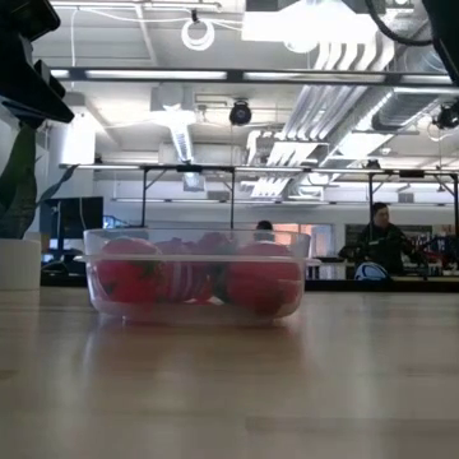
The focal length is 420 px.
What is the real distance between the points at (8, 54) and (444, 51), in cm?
34.5
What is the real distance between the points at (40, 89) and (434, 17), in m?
0.32
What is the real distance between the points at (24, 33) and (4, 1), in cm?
3.8
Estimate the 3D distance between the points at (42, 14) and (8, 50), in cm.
6.9
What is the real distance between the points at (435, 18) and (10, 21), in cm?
36.7
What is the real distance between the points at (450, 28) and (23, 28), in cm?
38.2
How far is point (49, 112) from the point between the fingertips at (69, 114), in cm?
1.8
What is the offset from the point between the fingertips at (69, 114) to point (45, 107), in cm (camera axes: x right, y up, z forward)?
-1.9, 0.3, -1.0
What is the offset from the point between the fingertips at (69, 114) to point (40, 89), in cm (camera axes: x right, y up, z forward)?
-2.3, 1.9, -1.2
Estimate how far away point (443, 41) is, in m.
0.20
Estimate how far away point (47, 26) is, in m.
0.42
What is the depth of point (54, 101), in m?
0.38
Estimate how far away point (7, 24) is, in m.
0.39
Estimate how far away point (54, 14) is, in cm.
41.6
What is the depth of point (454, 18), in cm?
19.3
